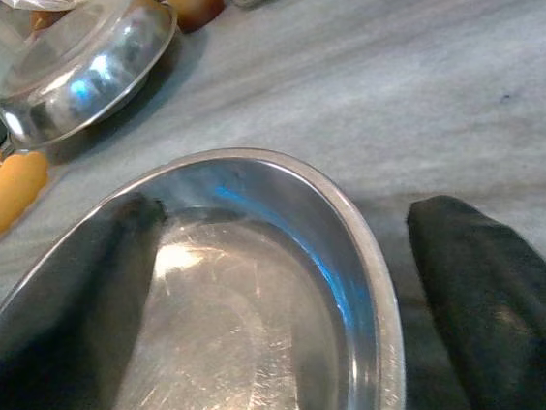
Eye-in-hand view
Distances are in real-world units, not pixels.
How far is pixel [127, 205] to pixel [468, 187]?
0.091 m

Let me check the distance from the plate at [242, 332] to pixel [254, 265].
0.026 m

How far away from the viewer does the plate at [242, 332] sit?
0.133 m

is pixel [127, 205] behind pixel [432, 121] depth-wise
nope

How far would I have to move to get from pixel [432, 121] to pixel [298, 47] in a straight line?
0.104 m

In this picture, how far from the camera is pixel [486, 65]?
0.136 m

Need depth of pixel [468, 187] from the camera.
0.110 m

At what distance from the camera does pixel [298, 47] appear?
0.210 m

